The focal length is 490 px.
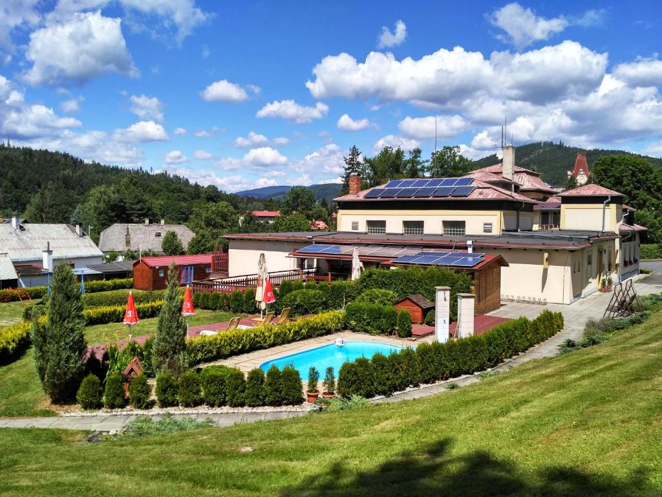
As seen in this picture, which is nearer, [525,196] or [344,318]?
[344,318]

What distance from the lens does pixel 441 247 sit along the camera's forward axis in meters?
29.1

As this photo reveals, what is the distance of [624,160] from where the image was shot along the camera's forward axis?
67188 mm

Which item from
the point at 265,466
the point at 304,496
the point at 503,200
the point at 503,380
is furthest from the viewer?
the point at 503,200

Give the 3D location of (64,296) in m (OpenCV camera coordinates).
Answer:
(-6.63, 1.20, 12.23)

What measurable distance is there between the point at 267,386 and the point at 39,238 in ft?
128

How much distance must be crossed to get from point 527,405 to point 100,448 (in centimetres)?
753

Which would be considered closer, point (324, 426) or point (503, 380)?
point (324, 426)

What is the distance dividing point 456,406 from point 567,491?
4008 millimetres

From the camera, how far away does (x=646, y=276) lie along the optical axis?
40688 millimetres

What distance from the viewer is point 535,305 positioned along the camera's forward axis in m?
25.9

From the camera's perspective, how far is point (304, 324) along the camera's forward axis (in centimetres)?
1900

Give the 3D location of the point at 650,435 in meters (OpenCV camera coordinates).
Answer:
(4.10, 2.40, 6.31)

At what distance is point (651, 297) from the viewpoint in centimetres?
2470

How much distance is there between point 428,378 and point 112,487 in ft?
29.9

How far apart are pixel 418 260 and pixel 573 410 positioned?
1779 centimetres

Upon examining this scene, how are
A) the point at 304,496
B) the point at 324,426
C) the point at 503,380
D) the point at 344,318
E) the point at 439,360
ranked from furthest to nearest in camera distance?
the point at 344,318
the point at 439,360
the point at 503,380
the point at 324,426
the point at 304,496

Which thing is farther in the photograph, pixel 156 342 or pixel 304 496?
pixel 156 342

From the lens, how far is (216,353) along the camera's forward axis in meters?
16.1

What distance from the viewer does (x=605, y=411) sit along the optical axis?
293 inches

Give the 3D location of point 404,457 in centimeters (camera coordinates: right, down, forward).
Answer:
(104, 296, 697)

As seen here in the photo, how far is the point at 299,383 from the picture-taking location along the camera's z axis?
1224 centimetres

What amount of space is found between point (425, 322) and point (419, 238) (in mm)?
11420
